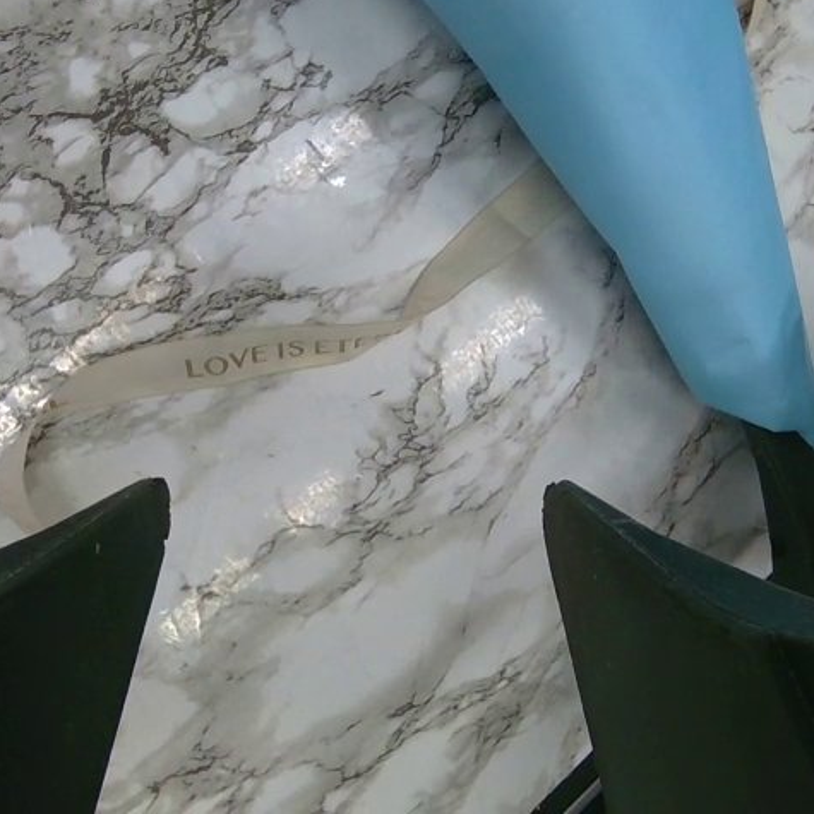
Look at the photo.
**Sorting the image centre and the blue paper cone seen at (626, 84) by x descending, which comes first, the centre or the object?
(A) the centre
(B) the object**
B

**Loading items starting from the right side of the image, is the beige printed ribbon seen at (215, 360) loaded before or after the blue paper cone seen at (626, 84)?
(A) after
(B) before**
A

